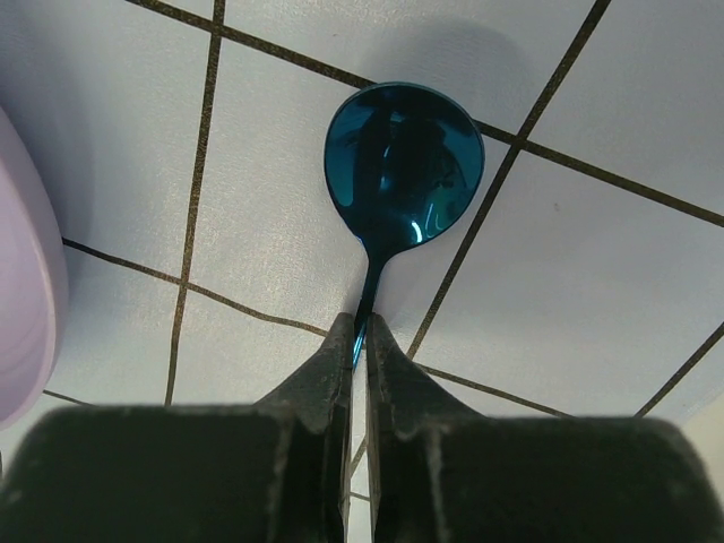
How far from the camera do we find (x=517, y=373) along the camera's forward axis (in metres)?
0.153

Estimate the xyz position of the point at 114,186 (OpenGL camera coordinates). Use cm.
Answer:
(-7.8, 2.7, -13.7)

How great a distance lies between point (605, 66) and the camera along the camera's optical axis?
10.3cm

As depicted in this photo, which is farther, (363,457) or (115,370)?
(115,370)

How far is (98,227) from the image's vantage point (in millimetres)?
145

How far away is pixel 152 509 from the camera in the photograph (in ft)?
0.097

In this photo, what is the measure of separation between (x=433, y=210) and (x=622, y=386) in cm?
9.5

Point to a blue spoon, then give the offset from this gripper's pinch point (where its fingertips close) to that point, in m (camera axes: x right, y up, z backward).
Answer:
[404, 161], offset (0.012, 0.044, 0.039)

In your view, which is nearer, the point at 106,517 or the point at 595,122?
the point at 106,517

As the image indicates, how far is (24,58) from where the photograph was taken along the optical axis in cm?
12.1

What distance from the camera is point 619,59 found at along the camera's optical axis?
102 mm

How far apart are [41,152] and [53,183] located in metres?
0.010

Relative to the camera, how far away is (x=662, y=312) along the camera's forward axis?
134mm

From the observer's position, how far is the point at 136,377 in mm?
179

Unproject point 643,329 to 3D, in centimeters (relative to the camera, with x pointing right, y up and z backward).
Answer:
(8.7, -1.8, -13.8)

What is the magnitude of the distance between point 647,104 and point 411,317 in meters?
0.087

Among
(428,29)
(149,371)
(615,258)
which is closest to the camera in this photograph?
(428,29)
